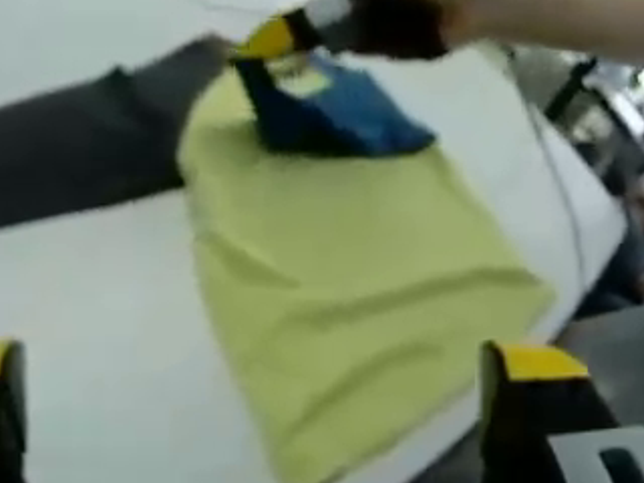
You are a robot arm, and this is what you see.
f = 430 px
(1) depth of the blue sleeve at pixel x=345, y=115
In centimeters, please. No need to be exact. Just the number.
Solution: 47
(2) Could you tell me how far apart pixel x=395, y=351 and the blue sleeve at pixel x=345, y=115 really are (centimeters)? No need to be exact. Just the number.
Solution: 27
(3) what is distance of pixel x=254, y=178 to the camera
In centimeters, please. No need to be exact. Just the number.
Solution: 34
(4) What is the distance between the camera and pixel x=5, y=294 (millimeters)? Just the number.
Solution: 199
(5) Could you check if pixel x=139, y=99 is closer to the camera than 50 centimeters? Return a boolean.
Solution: True
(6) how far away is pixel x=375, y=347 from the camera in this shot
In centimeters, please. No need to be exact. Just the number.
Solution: 30
